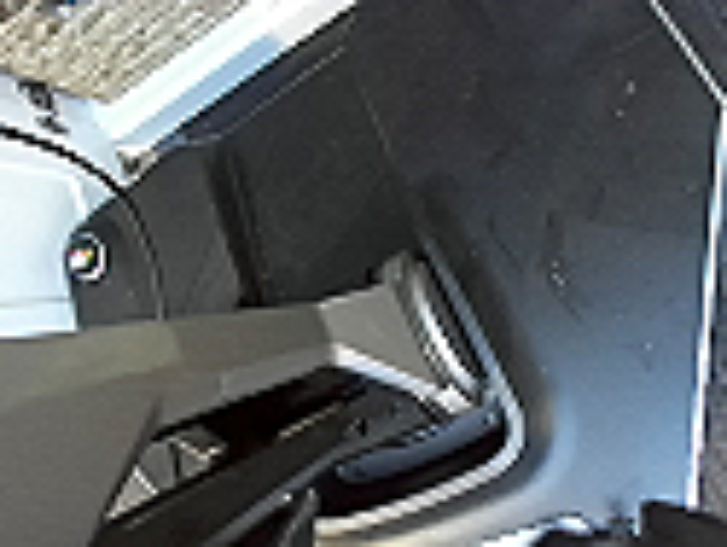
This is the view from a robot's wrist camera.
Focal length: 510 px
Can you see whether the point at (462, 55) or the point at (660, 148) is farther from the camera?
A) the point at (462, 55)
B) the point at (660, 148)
A
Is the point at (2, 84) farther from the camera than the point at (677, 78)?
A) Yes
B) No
A
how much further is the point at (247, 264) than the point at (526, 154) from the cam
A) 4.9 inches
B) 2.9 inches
A
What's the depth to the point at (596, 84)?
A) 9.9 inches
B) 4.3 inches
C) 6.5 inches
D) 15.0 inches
D
